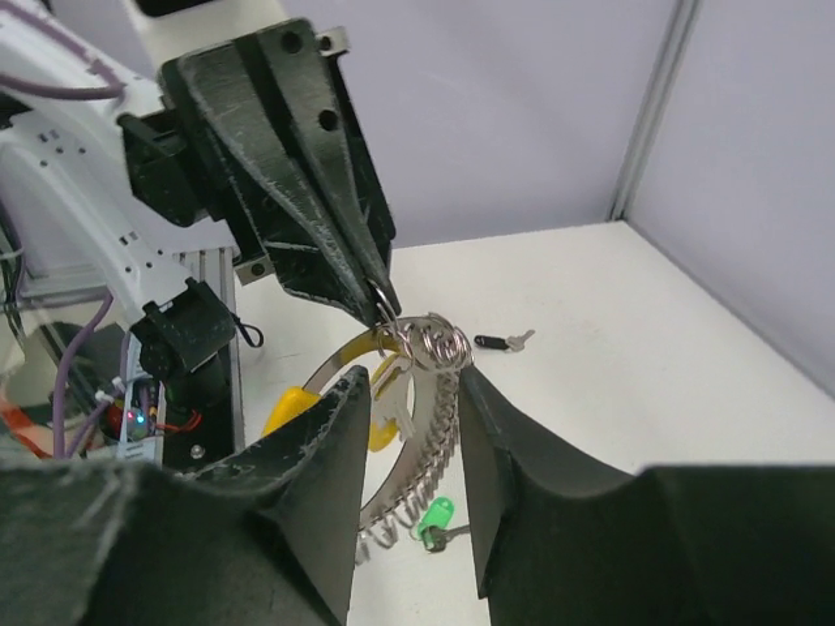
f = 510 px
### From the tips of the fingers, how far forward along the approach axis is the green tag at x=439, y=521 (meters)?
0.074m

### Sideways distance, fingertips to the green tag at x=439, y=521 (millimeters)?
right: 20mm

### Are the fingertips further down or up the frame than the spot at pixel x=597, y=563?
up

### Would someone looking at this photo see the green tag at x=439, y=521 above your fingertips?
no

